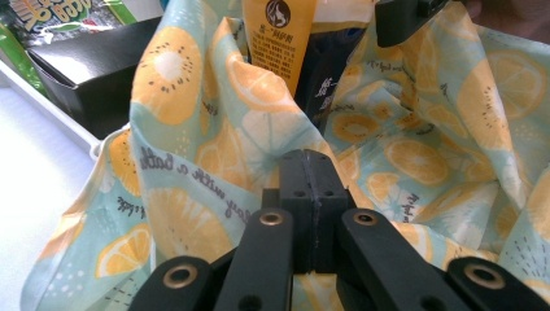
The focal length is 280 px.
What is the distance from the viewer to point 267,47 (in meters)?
0.124

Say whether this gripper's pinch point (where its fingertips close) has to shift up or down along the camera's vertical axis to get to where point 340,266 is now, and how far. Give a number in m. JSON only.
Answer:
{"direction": "down", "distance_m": 0.022}

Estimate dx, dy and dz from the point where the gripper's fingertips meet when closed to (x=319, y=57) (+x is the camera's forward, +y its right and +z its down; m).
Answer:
(0.012, 0.010, -0.051)

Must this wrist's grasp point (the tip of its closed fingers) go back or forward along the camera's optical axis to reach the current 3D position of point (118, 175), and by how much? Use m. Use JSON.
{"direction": "forward", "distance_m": 0.023}

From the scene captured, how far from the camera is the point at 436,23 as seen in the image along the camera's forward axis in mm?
187

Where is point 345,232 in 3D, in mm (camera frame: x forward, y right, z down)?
(68, 17, 19)

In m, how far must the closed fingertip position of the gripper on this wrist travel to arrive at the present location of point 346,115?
0.162

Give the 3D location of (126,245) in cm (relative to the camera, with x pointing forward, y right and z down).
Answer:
(12.4, -6.6, 4.0)

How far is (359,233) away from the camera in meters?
0.065

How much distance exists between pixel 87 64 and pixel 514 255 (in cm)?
23.9

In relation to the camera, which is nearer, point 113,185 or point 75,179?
point 113,185

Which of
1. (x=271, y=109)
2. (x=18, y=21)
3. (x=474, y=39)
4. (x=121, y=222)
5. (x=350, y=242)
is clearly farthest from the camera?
(x=18, y=21)

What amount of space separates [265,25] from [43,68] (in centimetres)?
13.9

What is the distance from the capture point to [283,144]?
94mm

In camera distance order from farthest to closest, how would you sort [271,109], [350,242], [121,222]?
[121,222] > [271,109] > [350,242]

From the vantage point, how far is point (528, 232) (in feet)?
0.407

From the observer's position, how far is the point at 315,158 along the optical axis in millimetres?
95

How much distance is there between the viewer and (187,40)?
0.319ft

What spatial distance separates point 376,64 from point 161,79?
0.687ft

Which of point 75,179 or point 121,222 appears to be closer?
point 121,222

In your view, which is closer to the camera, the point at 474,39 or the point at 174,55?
the point at 174,55

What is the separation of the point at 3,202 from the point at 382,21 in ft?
0.754

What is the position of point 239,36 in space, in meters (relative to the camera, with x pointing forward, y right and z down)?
(0.127, -0.016, -0.054)

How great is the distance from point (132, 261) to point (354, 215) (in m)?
0.100

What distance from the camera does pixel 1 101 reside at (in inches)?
8.37

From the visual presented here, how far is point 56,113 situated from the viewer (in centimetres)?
16.6
